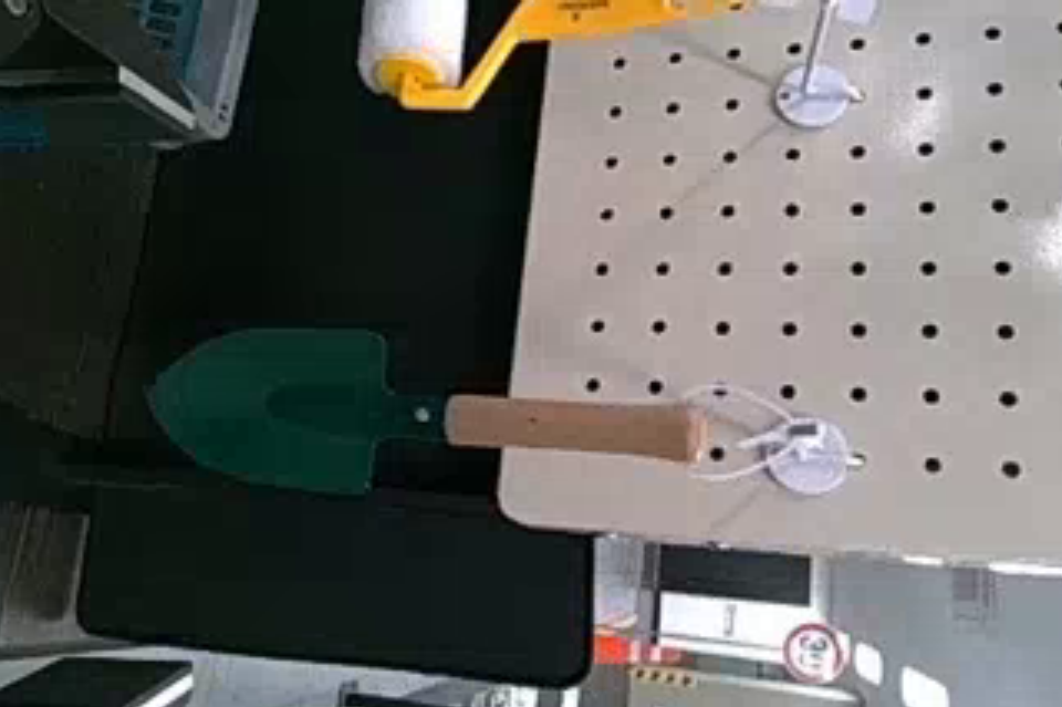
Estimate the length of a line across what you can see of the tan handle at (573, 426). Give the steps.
Actual size ≈ 8.7 cm
Endpoints: (449, 417), (704, 436)
Size in pixels = √((704 - 449)² + (436 - 417)²) = 256 px
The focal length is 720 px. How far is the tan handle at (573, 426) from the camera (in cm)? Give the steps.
Depth = focal length × actual size / size in pixels = 720 × 8.7 / 256 = 24.5 cm
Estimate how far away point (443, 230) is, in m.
0.398
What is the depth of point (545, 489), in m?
0.328
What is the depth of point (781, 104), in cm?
34.2
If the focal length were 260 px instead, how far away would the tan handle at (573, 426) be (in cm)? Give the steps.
Depth = focal length × actual size / size in pixels = 260 × 8.7 / 256 = 8.8 cm
